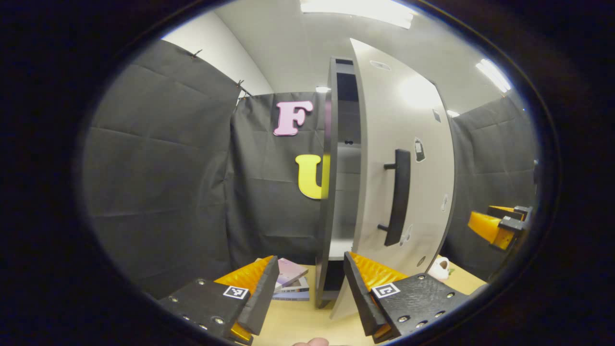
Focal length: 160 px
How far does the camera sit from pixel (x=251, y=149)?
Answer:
Approx. 108.1 centimeters
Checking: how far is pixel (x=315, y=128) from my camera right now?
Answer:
Approx. 111.2 centimeters
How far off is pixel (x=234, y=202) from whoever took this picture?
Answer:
Approx. 101.9 centimeters
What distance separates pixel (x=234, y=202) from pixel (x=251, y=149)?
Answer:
Approx. 46.5 centimeters
